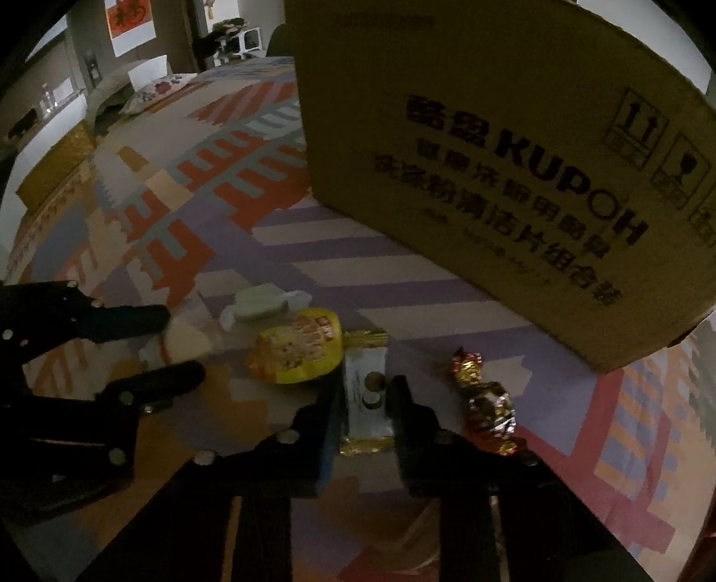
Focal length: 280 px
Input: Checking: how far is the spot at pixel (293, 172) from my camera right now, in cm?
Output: Approximately 21.5 cm.
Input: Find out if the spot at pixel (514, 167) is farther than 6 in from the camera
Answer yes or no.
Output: No.
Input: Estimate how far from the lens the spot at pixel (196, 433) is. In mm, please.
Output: Approximately 111 mm.
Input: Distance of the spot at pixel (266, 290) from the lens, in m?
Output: Approximately 0.143 m.
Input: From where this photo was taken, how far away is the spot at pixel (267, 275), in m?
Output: Approximately 0.160 m.
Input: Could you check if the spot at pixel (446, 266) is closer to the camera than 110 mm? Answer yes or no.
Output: No.
